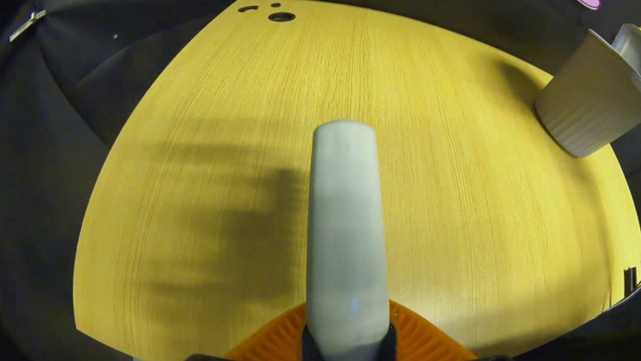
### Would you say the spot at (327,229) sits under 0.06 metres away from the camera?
no

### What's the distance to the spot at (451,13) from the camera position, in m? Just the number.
0.460

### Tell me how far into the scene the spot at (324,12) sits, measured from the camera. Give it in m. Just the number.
0.482

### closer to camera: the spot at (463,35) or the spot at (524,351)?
spot at (524,351)

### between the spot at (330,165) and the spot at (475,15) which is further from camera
spot at (475,15)

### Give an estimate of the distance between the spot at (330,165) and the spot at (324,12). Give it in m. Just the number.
0.545

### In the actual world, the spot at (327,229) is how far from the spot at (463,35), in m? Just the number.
0.719

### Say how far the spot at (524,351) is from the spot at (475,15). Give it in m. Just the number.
0.766

